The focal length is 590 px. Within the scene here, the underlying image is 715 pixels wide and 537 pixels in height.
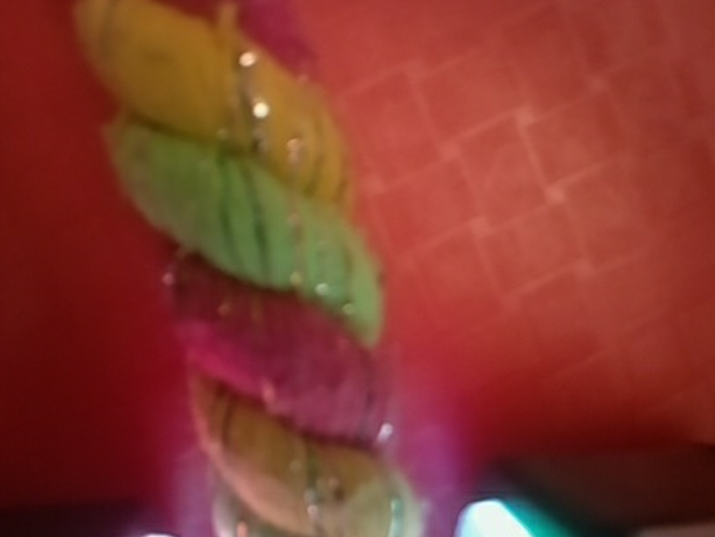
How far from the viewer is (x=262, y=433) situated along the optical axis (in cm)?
4.6

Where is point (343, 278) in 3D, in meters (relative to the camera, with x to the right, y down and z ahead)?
(-0.001, 0.001, 0.048)

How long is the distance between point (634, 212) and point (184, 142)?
0.043 meters

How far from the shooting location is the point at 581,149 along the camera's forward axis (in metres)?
0.057

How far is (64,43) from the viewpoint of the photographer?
50 millimetres

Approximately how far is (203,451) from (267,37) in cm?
3.8

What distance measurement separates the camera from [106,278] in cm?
5.2

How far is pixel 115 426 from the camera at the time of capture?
54mm

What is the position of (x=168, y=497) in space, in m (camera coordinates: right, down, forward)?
(-0.019, 0.023, 0.055)

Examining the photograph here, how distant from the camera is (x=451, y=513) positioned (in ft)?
0.195

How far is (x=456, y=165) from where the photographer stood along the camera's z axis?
0.056 metres

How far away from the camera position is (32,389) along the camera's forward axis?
5.2cm

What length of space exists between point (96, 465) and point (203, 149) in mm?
33

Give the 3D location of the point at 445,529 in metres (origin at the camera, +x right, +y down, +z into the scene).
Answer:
(0.009, 0.027, 0.060)

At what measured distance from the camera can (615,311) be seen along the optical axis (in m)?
0.060

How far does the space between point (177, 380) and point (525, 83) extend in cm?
4.3
